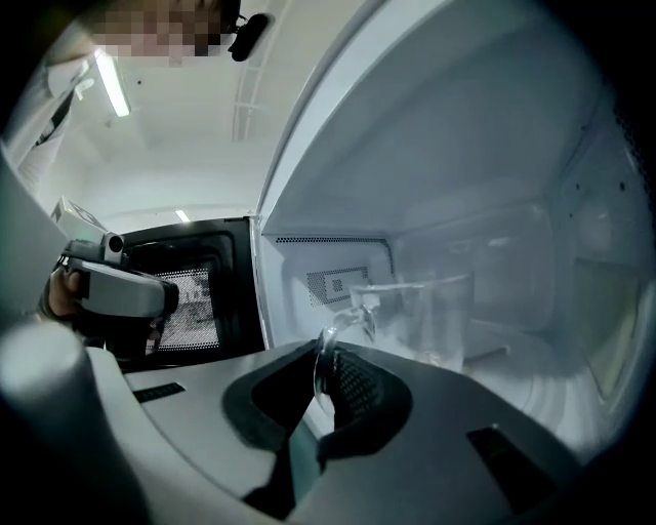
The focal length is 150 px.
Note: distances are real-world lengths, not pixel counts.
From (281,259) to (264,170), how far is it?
293.2 centimetres

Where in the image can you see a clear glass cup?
(431, 318)

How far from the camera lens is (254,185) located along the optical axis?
2.366 meters

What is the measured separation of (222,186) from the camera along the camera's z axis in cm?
211.8

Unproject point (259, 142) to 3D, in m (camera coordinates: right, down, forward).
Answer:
(-1.245, -2.207, 2.294)

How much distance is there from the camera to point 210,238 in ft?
0.565

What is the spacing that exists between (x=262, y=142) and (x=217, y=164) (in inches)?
36.13

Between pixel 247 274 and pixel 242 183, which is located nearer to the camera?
pixel 247 274

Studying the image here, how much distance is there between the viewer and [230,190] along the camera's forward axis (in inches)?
85.96

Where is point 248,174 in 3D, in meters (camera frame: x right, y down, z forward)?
(-1.361, -1.502, 2.294)

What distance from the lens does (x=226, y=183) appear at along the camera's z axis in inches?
84.09

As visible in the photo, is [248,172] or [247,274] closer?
[247,274]

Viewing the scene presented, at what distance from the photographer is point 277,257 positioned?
0.667 feet

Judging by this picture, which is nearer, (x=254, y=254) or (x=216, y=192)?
(x=254, y=254)

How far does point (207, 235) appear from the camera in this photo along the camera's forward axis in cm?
17.0

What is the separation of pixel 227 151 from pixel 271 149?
79.3 cm

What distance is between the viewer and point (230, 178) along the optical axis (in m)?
2.160

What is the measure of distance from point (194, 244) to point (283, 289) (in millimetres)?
134
